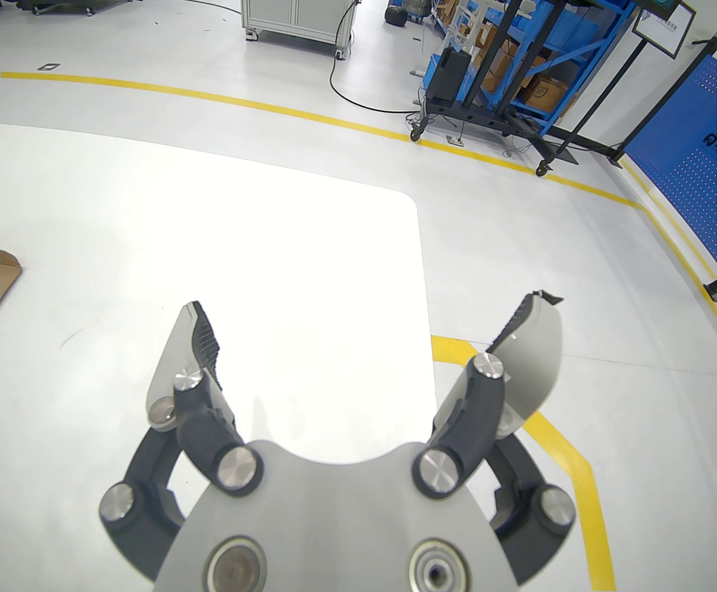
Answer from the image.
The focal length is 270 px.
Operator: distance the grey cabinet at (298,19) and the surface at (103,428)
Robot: 322.3 centimeters
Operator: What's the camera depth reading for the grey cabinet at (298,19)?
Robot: 224.3 centimeters
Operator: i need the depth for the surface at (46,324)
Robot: 23.6 centimeters
